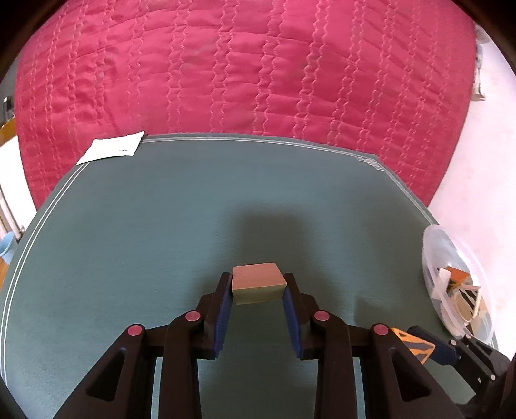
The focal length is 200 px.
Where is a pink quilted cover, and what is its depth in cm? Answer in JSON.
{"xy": [258, 71], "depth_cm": 33.4}
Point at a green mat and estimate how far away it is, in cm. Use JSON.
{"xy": [128, 242], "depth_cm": 17.8}
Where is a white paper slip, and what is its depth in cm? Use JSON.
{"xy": [111, 148], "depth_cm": 30.6}
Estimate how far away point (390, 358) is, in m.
0.048
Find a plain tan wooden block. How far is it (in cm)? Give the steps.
Pixel: (259, 282)
Edge pixels: (231, 286), (285, 280)
Apparent size = √((285 − 231)² + (286 − 280)²) = 54 px
Physical size ≈ 3.1 cm
Depth = focal length × physical size ÷ apparent size = 200 × 3.1 ÷ 54 = 11.5 cm
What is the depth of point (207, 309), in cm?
8.6
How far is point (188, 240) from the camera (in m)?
0.194
